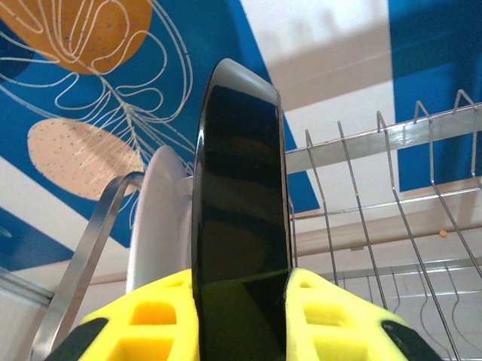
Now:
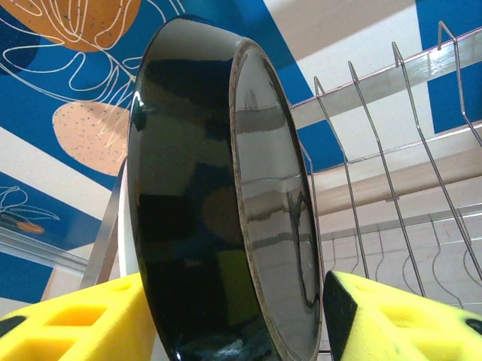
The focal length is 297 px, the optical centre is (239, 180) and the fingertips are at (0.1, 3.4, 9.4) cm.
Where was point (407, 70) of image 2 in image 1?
[388, 137]
